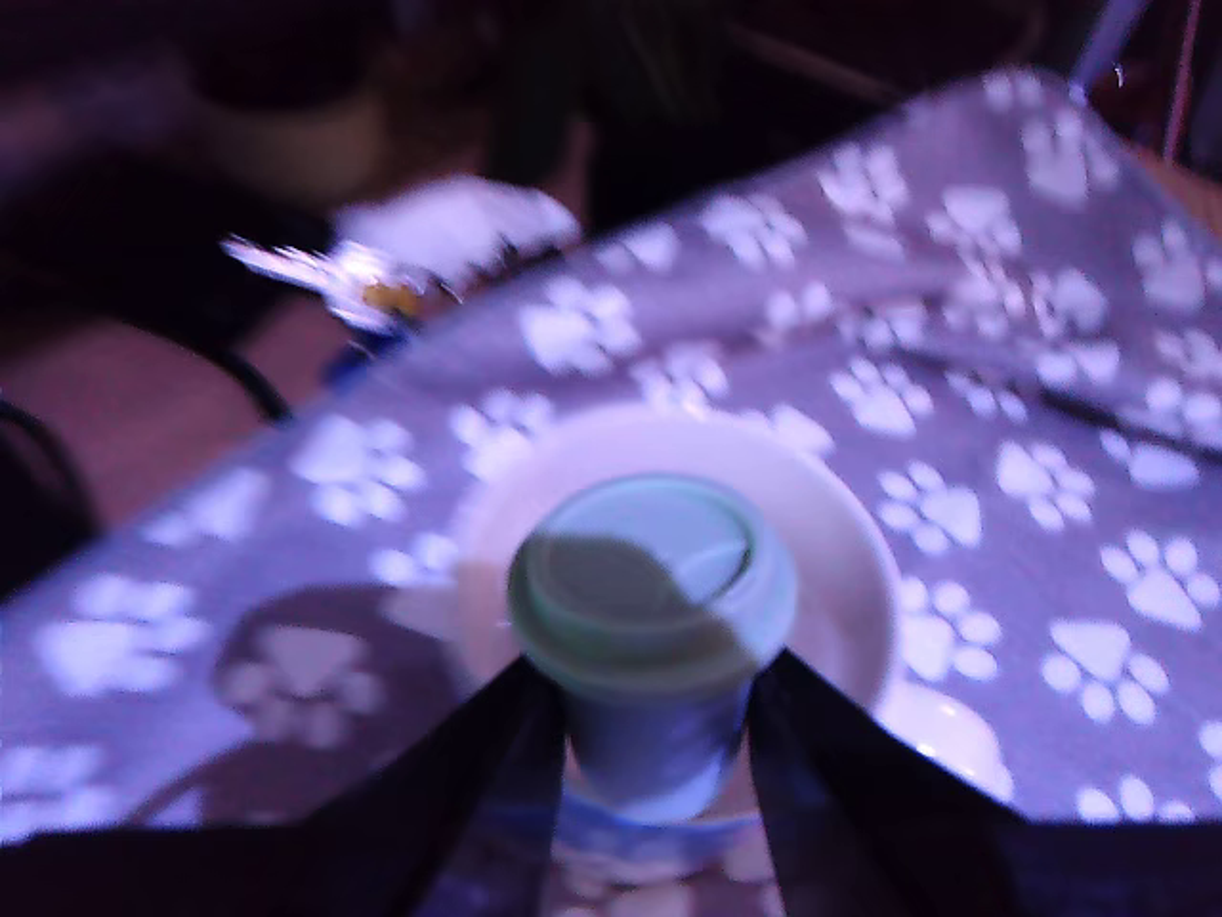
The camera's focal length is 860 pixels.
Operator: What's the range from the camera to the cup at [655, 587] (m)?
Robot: 0.10m
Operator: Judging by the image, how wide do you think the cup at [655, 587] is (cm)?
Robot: 3cm
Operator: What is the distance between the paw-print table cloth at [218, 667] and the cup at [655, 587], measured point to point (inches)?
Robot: 6in
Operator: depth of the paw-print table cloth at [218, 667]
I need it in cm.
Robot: 21cm
